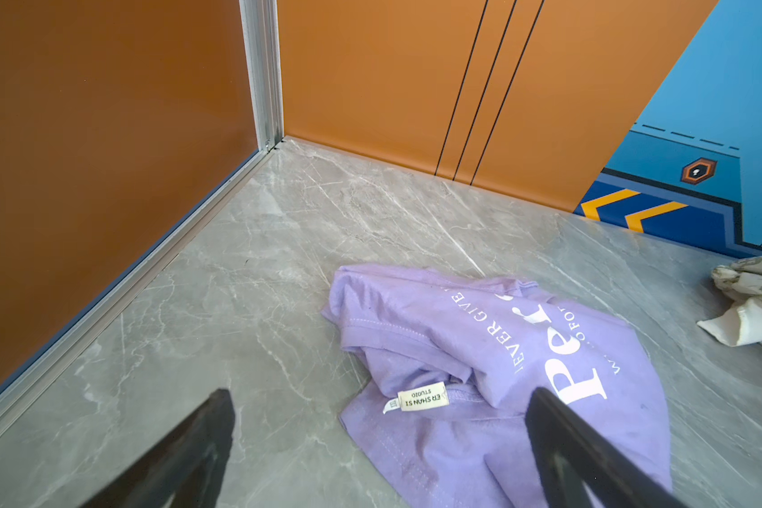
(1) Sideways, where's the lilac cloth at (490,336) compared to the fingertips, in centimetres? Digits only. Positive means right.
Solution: 9
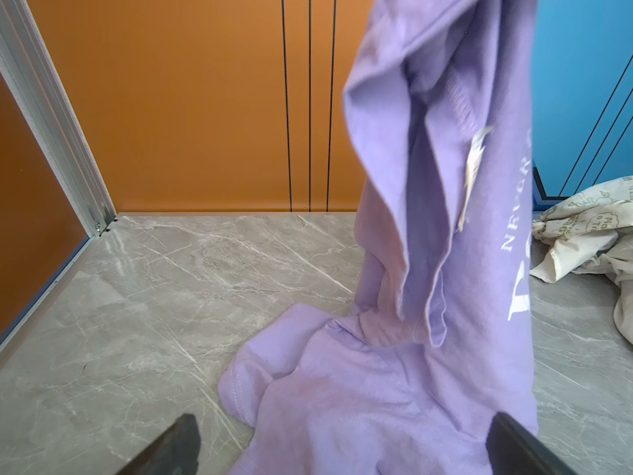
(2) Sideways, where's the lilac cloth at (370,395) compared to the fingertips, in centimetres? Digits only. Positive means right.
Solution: 2
